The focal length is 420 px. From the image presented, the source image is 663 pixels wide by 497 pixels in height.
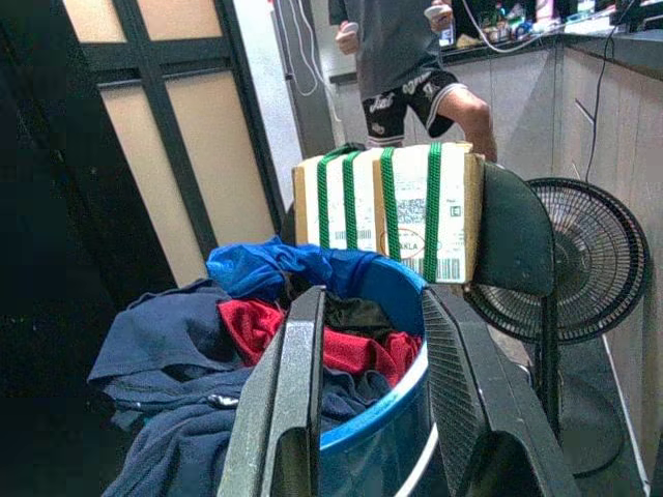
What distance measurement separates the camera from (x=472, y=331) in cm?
8.3

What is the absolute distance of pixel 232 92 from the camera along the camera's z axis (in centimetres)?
120.6

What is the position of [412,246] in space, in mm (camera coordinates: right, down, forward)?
(103, 4, 524)

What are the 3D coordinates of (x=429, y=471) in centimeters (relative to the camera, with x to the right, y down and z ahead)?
(7.7, 17.6, 32.3)

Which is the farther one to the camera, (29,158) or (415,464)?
(29,158)

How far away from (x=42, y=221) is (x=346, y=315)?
386 mm

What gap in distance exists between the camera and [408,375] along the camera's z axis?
0.30m

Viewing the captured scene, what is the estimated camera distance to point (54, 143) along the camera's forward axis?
0.53 metres

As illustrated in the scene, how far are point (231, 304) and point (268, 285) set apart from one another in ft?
0.26

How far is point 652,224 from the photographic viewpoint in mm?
734

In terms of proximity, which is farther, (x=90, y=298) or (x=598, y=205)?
(x=598, y=205)

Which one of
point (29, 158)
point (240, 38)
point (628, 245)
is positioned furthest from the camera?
point (240, 38)

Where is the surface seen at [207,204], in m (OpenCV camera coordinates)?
(-0.325, -0.105, 1.108)

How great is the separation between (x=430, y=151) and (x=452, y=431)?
462mm

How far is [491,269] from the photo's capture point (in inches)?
22.01

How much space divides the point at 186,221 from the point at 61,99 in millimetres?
524

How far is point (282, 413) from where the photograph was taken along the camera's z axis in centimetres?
6.8

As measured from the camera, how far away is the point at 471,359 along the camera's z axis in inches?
2.99

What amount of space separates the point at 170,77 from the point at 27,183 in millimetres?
613

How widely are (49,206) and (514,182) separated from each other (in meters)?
0.59

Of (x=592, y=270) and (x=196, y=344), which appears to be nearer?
(x=196, y=344)

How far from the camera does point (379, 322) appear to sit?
0.50 metres

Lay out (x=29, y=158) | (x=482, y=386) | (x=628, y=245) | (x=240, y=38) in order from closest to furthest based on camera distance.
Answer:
1. (x=482, y=386)
2. (x=29, y=158)
3. (x=628, y=245)
4. (x=240, y=38)
